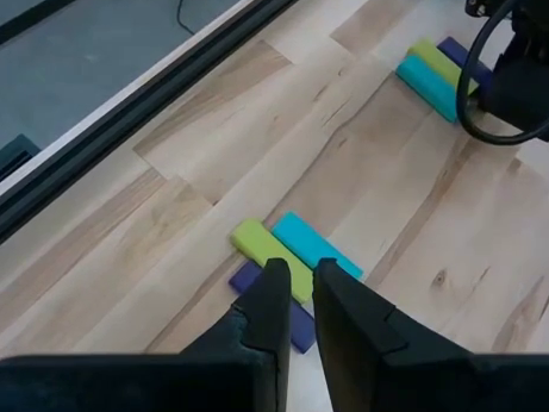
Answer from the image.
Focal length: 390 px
I'd like to know the distance between the surface at <472, 30> and the surface at <251, 117>. Use centimeters. A rough figure will do. Return JSON.
=> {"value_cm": 28}
Compute the depth of the surface at <400, 75> in camera coordinates. Use centimeters. A rough figure will do. Return JSON.
=> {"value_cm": 39}
please estimate depth for the surface at <253, 258>
Use centimeters. A rough figure will do. Return JSON.
=> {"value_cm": 30}
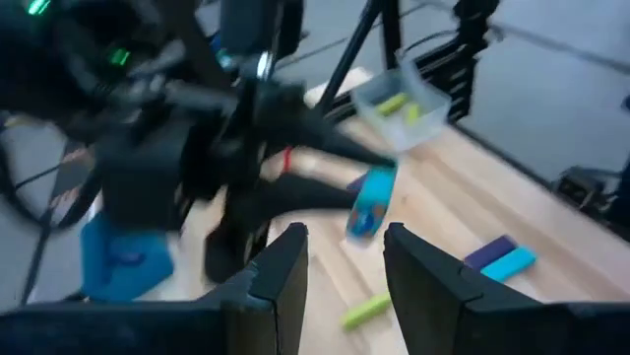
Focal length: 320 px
I'd like to know the distance between the surface at <19, 81> and the surface at <594, 21>. Use centimeters. A rough figure will do. Return JSON.
=> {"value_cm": 306}
Compute the depth of the surface at <340, 268> in camera coordinates. Use centimeters. A rough figure will do. Return JSON.
=> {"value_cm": 50}
please estimate depth for the surface at <506, 106>
Use centimeters. A rough figure will do. Return JSON.
=> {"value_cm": 183}
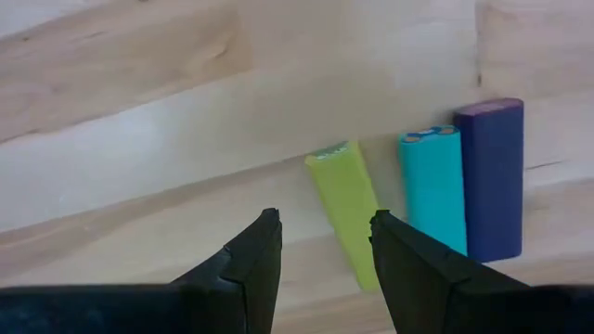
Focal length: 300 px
I'd like to know the distance between the surface at <268, 287> and the surface at <206, 282>. Use centimeters. A rough figure will do. Return JSON.
=> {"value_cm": 3}
Compute the depth of the surface at <206, 282> in camera coordinates. Use centimeters. A rough figure will do. Return JSON.
=> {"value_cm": 6}
please estimate depth for the surface at <268, 287>
Use centimeters. A rough figure will do. Return JSON.
=> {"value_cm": 8}
